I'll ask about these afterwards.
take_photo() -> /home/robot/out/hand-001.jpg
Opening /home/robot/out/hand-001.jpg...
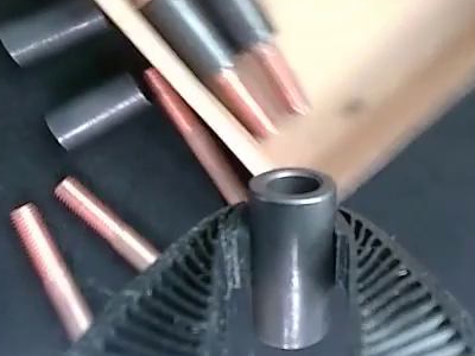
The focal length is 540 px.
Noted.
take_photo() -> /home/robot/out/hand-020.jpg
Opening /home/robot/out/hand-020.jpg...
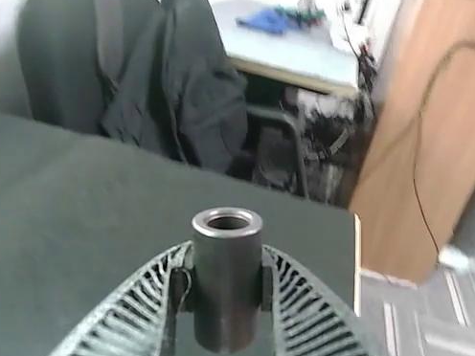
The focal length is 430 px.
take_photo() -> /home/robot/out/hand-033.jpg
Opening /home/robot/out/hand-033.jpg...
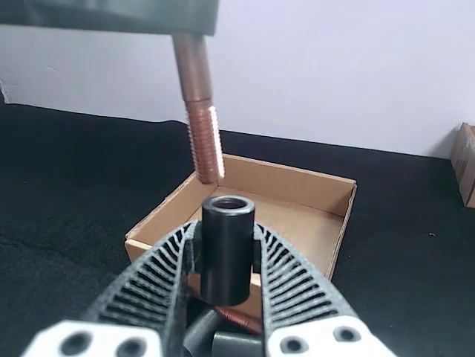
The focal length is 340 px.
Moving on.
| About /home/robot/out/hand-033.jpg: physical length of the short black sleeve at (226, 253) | 1.6 inches |
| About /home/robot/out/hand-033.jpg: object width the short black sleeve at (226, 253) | 0.8 inches |
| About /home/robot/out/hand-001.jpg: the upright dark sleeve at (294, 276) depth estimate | 4.7 inches |
